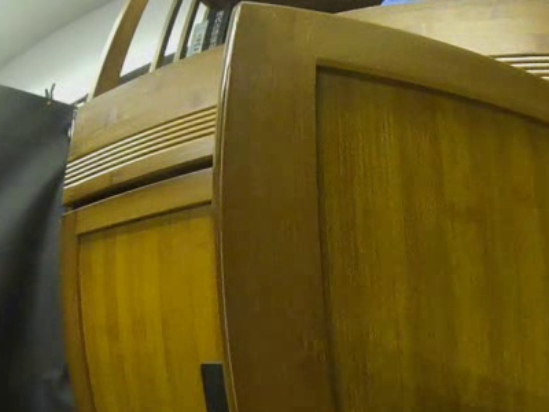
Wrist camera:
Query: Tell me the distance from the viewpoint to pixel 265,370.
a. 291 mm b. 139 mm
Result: b
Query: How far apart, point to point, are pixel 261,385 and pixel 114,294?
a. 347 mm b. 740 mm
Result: a
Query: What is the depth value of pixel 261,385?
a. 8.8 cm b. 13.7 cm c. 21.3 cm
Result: b
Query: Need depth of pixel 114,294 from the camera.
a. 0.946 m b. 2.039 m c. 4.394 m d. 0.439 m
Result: d
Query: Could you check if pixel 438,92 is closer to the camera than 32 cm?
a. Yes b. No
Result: a
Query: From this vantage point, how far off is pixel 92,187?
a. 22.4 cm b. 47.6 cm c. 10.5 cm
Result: b
